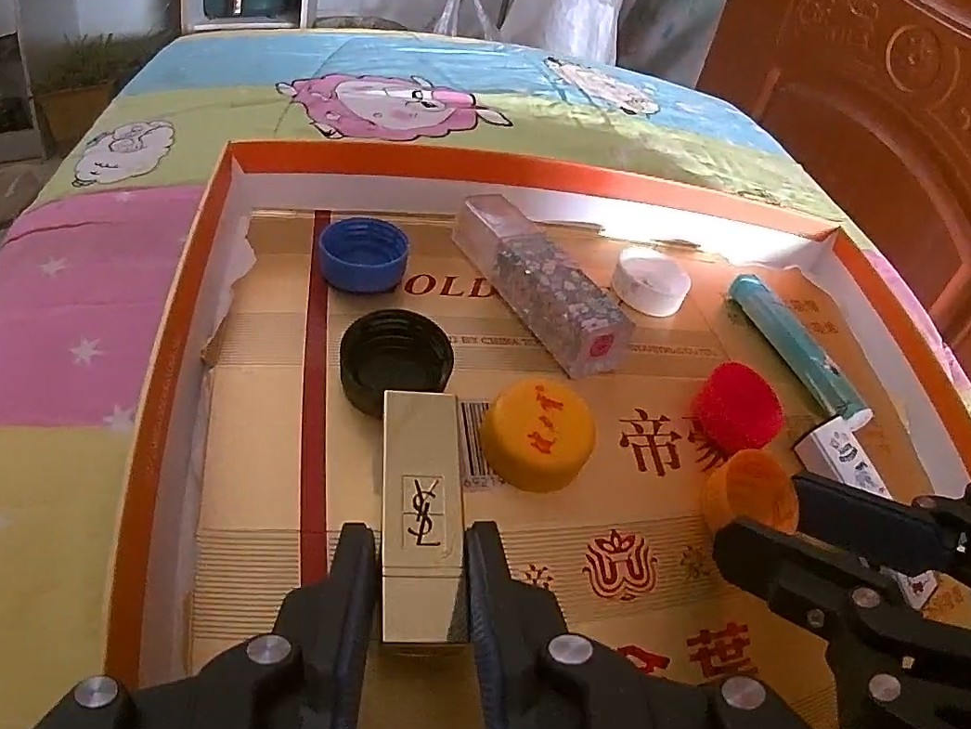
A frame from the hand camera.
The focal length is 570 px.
Question: Measured horizontally, which side edge of the photo is a shorter distance from the shallow orange-rimmed cardboard tray at 179,338: left or right?
Answer: left

Question: Which side of the image centre has room free of the cartoon sheep cloth at 40,319, left or right?
Answer: right

